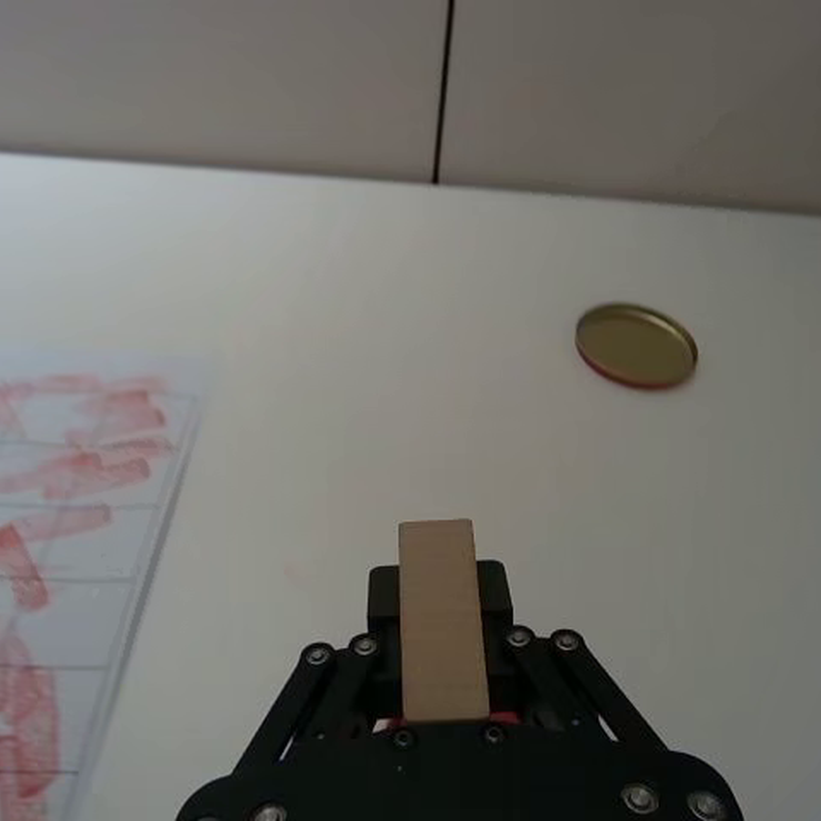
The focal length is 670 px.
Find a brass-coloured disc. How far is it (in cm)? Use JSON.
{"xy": [631, 342], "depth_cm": 38.4}
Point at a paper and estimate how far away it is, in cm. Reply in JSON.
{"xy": [28, 466], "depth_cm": 30.0}
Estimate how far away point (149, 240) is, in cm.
40.8
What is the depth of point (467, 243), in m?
0.432
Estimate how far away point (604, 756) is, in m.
0.105
